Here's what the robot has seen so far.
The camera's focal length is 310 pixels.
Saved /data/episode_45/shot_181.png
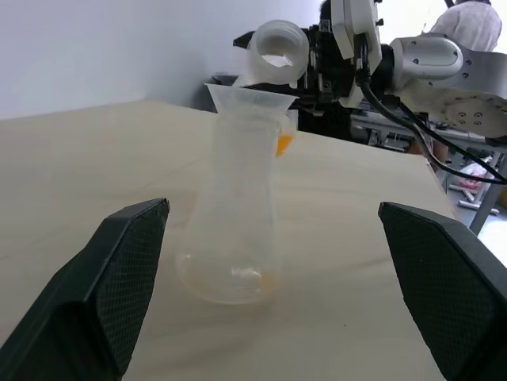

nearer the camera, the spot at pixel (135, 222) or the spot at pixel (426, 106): spot at pixel (135, 222)
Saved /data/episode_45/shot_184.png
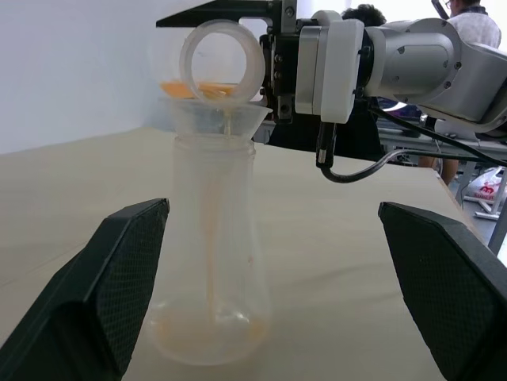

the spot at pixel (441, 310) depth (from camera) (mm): 68
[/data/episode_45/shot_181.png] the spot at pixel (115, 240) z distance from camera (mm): 67
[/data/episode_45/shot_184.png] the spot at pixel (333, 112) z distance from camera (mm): 167
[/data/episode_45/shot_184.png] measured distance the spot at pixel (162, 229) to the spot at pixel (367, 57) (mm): 171
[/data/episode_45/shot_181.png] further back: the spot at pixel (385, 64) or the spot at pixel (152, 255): spot at pixel (385, 64)
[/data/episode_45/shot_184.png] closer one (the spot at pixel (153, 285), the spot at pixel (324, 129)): spot at pixel (153, 285)
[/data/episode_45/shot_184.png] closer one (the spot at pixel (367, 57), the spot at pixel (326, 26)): spot at pixel (326, 26)
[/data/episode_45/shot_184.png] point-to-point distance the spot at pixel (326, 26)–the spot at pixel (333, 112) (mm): 46
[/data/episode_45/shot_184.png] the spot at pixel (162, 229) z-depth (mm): 97
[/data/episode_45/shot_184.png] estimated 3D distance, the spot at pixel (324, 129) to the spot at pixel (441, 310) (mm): 138
